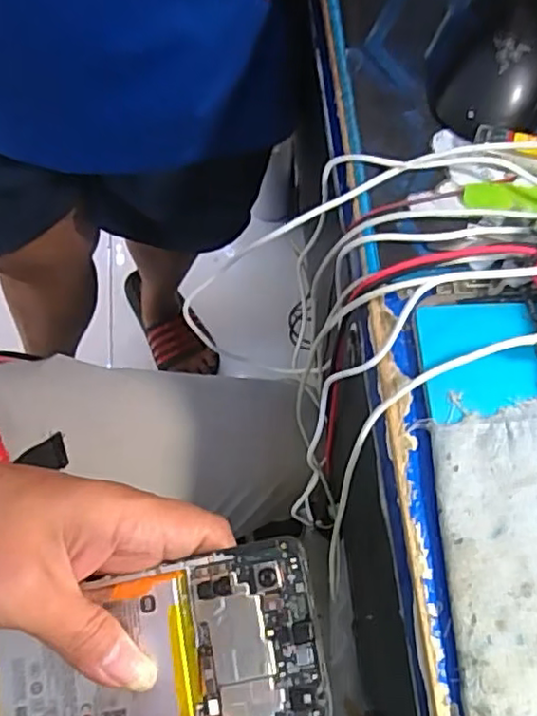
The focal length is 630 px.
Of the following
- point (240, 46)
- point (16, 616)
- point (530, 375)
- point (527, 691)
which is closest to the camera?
point (16, 616)

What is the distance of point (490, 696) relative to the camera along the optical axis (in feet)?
0.851

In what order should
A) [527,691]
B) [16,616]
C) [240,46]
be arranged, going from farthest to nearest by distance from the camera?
[240,46] → [527,691] → [16,616]

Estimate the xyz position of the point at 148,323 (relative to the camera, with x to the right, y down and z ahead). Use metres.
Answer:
(-0.212, -0.048, 1.222)

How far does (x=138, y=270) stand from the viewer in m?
1.212

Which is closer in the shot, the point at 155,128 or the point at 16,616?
the point at 16,616

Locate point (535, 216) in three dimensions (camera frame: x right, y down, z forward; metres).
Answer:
(0.158, -0.079, 0.363)

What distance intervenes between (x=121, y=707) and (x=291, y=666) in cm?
7.4

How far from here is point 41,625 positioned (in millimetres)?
235

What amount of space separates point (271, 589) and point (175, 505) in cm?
5.4

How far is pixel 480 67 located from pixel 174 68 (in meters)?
0.220

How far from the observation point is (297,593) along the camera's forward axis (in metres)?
0.239

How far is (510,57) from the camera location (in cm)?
38.7

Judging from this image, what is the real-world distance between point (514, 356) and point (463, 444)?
2.44 inches

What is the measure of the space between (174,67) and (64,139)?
4.89 inches

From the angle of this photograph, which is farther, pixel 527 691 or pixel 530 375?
pixel 530 375

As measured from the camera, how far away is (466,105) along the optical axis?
40.2 centimetres

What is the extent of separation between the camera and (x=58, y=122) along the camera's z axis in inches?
21.68

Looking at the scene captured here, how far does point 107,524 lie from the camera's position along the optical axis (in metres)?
0.250

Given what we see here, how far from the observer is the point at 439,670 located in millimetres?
277

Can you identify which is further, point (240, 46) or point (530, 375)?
point (240, 46)

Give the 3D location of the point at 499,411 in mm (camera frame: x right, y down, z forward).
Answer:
(124, 31, 319)

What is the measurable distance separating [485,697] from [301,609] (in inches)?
4.11
